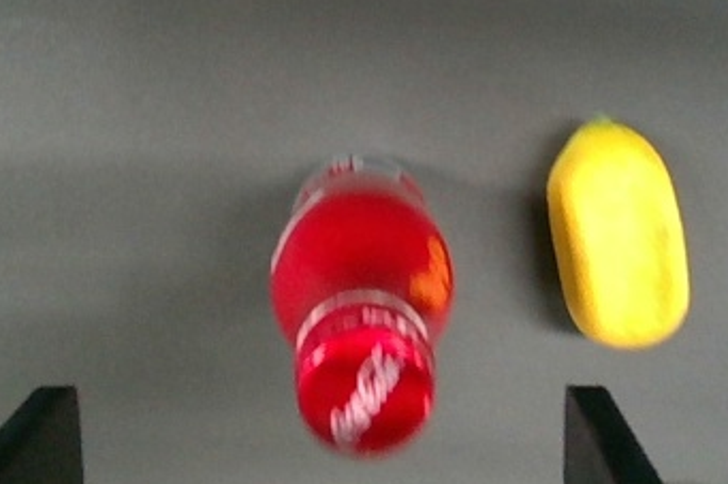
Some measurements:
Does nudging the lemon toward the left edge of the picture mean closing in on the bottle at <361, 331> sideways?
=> Yes
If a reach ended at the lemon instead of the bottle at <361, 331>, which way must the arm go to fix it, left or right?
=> Left
